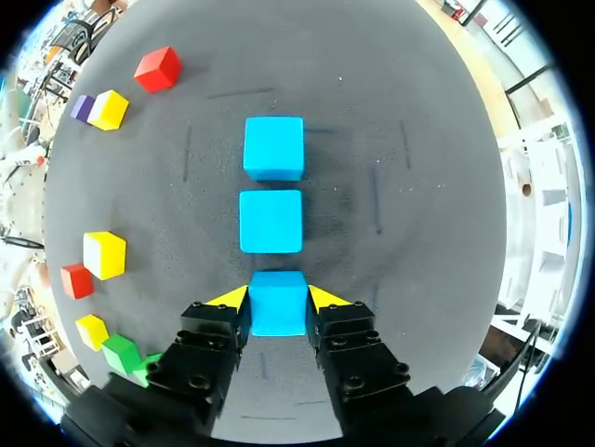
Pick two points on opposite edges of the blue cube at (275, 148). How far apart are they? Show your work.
Actual size ≈ 3.0 cm
Endpoints: (244, 148), (303, 148)
Size in the image = 303 − 244 = 59 px
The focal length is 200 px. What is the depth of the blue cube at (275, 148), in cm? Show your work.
Distance = focal length × actual size / size in the image = 200 × 3.0 / 59 = 10.2 cm
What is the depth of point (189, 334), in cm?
6.2
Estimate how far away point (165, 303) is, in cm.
12.4
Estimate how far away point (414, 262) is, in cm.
12.2
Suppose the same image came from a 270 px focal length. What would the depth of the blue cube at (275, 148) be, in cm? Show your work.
Distance = focal length × actual size / size in the image = 270 × 3.0 / 59 = 13.7 cm
